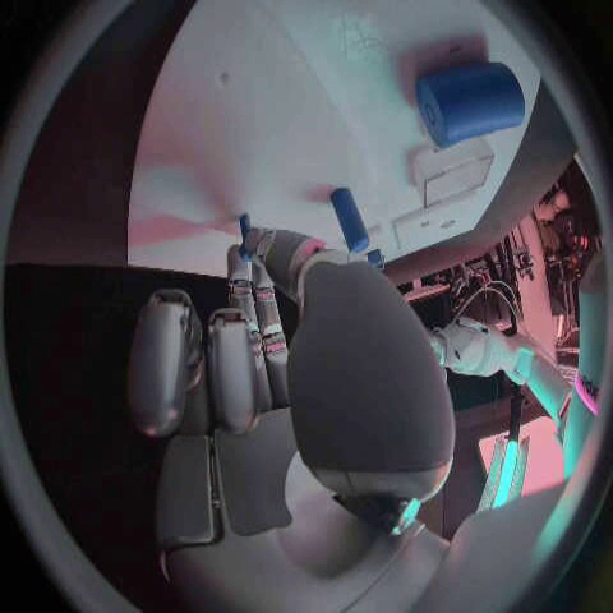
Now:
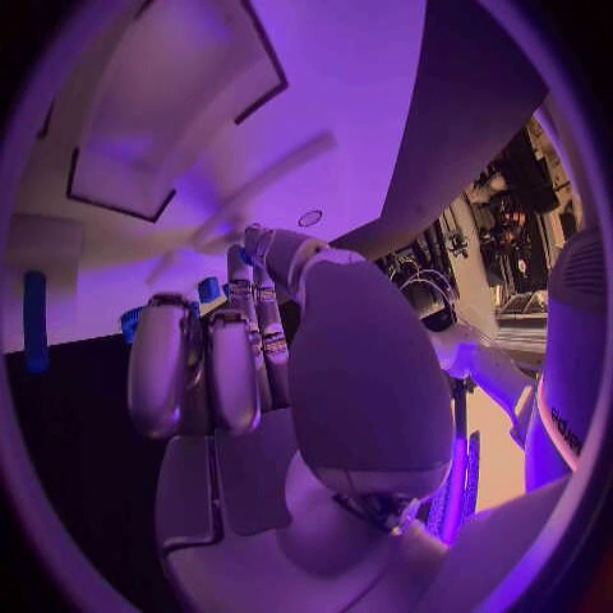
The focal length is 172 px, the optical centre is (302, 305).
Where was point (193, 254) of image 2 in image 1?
[387, 229]
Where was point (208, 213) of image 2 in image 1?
[415, 209]
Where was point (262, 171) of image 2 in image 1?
[445, 197]
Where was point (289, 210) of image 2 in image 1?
[442, 217]
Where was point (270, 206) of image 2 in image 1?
[438, 214]
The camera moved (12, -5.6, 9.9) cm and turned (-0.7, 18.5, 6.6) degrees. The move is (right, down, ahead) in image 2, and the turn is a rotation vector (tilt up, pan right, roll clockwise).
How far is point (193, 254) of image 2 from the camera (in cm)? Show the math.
In image 1: (387, 229)
Lens distortion: too large to triangulate
Estimated depth ~ 12.0 cm
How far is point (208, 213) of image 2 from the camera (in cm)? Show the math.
In image 1: (415, 209)
Lens distortion: too large to triangulate
Estimated depth ~ 9.3 cm
